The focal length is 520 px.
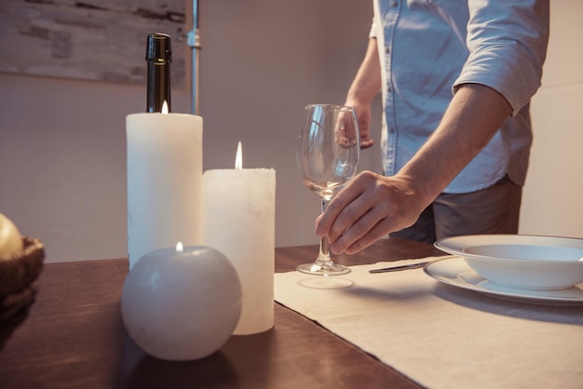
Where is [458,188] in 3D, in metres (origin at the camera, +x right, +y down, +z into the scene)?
(0.44, -0.02, 1.36)

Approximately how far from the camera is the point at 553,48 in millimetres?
2031

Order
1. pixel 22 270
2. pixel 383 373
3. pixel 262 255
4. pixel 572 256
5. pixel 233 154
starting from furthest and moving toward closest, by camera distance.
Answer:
pixel 233 154, pixel 572 256, pixel 262 255, pixel 383 373, pixel 22 270

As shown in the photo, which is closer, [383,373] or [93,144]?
[383,373]

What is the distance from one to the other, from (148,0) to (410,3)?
1156 mm

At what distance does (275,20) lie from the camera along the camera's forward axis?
2395 mm

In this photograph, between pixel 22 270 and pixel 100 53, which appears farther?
pixel 100 53

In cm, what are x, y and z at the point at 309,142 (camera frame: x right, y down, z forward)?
(3, -7, 74)

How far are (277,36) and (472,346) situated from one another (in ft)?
7.06

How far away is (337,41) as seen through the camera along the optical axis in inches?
101

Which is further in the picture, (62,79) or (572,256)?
(62,79)

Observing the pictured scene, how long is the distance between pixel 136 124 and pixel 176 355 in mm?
232

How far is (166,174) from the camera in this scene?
1.66 feet

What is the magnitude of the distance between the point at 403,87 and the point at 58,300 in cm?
113

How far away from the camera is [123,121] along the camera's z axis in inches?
82.9

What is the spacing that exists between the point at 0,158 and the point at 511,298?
1.90 meters

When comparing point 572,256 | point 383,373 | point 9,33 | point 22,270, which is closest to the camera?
point 22,270

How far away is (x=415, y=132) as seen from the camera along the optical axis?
4.84 feet

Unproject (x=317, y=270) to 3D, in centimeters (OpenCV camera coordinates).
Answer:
(4, 11, 77)

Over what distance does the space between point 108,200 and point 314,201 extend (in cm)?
96

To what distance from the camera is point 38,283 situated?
334 mm

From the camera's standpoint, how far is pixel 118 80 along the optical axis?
2.03 metres

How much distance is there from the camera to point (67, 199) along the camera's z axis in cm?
204
